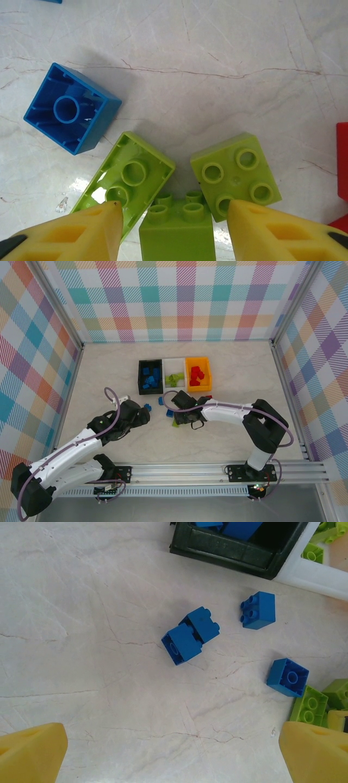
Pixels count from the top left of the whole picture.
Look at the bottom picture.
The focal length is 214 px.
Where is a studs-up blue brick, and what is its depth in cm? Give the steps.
Pixel: (257, 610)
Opposite edges: (257, 591), (257, 629)
Apparent size = 629 − 591 = 38 px
Actual size ≈ 4.2 cm
Distance from the camera = focal length × actual size ÷ apparent size = 214 × 4.2 ÷ 38 = 23.7 cm
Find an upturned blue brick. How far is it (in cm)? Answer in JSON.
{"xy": [288, 677], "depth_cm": 22.5}
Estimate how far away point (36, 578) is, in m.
0.20
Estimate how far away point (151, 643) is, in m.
0.22
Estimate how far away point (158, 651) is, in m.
0.22
